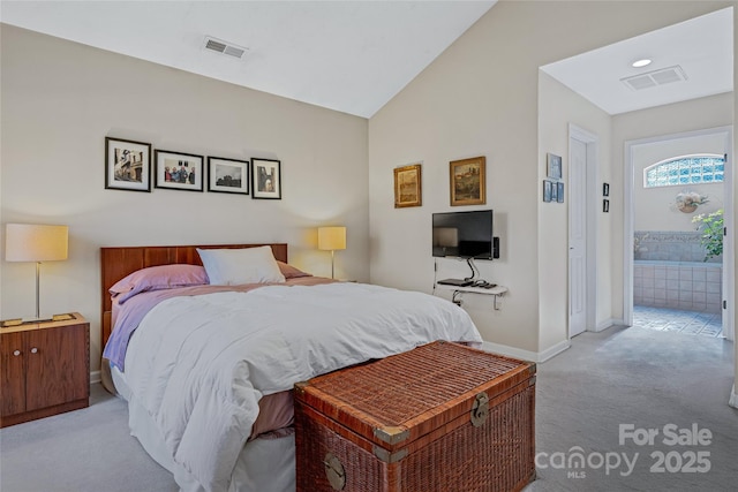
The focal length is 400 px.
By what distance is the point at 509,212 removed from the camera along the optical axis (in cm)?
376

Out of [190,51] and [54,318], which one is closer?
[54,318]

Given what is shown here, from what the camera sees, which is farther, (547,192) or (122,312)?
(547,192)

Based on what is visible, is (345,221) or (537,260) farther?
(345,221)

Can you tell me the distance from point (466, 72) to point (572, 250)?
2220mm

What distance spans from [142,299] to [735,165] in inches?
160

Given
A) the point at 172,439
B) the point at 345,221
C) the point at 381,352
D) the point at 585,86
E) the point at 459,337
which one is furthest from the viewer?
the point at 345,221

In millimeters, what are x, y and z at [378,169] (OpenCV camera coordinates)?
(126, -976, 5129)

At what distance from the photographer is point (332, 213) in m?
4.88

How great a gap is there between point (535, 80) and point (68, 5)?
371 cm

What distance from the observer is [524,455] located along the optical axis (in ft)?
6.15

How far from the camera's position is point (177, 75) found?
3650 millimetres

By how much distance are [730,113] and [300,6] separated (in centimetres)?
450

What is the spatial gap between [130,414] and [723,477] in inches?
122

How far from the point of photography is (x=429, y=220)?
14.7ft

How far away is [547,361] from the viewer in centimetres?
362

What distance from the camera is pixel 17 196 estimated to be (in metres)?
2.92

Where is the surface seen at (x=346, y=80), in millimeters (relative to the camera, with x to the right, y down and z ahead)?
(-247, -1823, 4391)

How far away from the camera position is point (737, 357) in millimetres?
2580

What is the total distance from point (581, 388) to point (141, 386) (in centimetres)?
292

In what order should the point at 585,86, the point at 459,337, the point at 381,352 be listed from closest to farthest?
the point at 381,352
the point at 459,337
the point at 585,86

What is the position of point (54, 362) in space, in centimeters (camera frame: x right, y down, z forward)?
(-203, 75, 258)

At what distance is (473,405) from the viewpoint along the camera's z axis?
158 centimetres
